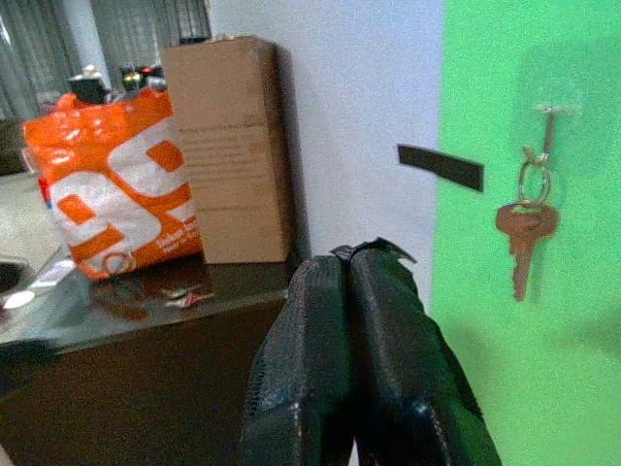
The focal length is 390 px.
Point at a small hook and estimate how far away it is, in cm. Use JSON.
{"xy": [548, 115], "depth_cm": 18.2}
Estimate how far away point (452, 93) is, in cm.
25.1
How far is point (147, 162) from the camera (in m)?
0.729
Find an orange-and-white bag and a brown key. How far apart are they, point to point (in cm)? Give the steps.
Orange-and-white bag: at (111, 194), depth ~ 73.5 cm
Brown key: at (525, 234), depth ~ 20.1 cm
Offset in the image plane ~ 48.6 cm
Depth offset = 73.5 - 20.1 = 53.4 cm
Total distance = sqrt(offset in the image plane**2 + depth offset**2) = sqrt(48.6**2 + 53.4**2) = 72.2 cm
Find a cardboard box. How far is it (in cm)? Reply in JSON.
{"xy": [227, 145], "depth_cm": 68.6}
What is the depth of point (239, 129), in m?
0.673
